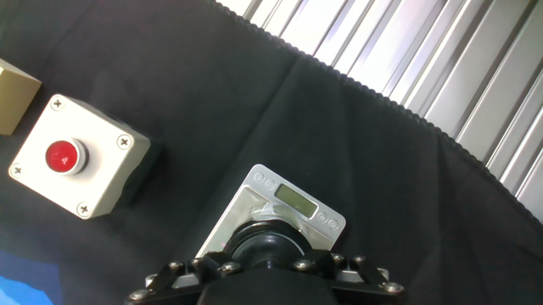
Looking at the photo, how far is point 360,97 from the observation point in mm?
386

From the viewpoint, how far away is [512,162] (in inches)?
15.31

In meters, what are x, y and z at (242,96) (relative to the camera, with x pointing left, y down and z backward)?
(0.032, -0.053, -0.386)

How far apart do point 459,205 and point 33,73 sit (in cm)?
44.3

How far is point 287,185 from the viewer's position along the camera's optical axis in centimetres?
37.2

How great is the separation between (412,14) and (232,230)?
0.928 ft

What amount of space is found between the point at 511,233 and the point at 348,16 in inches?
10.64

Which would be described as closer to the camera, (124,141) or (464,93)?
(124,141)

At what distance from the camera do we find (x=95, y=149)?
29.7 cm

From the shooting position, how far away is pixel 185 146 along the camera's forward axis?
1.256 feet

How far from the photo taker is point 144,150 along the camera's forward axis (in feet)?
1.081

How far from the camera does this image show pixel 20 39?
1.264ft

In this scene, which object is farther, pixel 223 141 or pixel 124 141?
pixel 223 141

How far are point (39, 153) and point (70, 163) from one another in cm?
3.4

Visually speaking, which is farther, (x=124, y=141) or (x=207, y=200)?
(x=207, y=200)

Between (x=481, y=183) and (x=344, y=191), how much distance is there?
13.6 centimetres

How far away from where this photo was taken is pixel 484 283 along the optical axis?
378 millimetres

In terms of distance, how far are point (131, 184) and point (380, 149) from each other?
0.786 ft

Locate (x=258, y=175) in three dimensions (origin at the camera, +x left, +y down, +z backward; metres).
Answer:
(0.015, 0.026, -0.372)

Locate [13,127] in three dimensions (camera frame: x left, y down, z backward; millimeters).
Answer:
(256, -21, -379)

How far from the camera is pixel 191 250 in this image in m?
0.377
